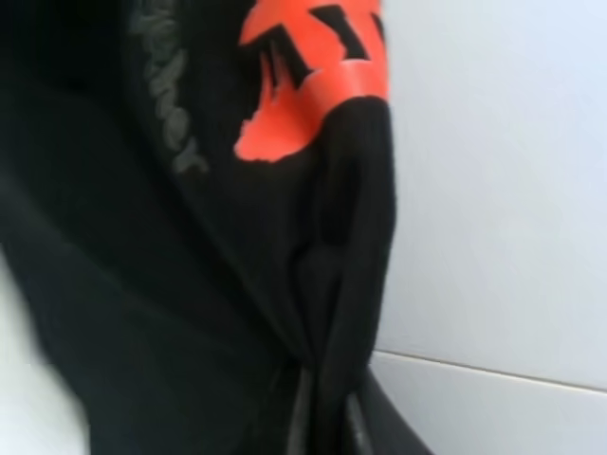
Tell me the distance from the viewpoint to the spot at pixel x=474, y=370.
51.9 centimeters
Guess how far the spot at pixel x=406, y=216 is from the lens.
49.4 centimeters
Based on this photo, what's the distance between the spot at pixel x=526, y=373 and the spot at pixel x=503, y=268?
10.4 centimeters
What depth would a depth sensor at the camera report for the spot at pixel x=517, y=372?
51.1 centimeters
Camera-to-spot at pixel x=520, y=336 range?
49.7 centimeters
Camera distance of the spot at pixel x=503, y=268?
47.6 centimeters
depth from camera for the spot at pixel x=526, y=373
50.8 centimeters
